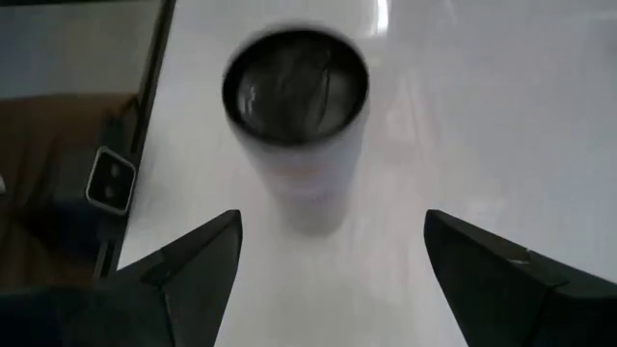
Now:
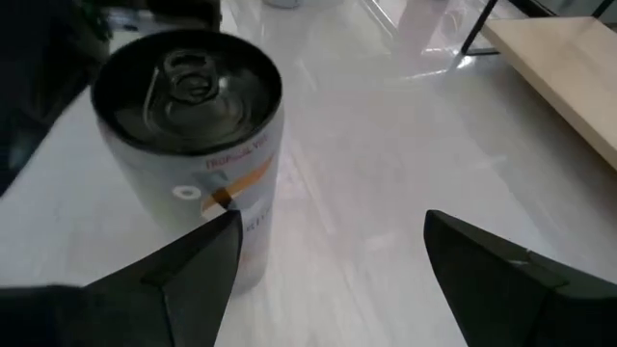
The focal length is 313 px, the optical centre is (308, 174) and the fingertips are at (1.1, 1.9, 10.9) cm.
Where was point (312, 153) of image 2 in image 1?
[433, 101]
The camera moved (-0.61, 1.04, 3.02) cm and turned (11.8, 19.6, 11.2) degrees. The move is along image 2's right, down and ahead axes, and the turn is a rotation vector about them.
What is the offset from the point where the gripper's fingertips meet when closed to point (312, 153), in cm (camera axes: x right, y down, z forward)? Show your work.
In image 1: (433, 101)
Lens distortion: small
With the camera's turn undone = (433, 101) rotated by (-11.8, -19.6, -11.2) degrees = (310, 159)
Parallax in y = 159 - 153 = 6 px, too small to triangulate
Depth by eye ≈ 28.3 cm
Right of the camera = (x - centre x) · depth / focal length = (312 - 308) · 28.3 / 313 = 0.4 cm
Down from the camera = (y - centre y) · depth / focal length = (153 - 174) · 28.3 / 313 = -1.9 cm
Offset = (right, down, depth) - fingertips = (0.4, -1.9, 28.3) - (1.1, 1.9, 10.9) = (-0.7, -3.8, 17.4) cm
Between the fingers? no
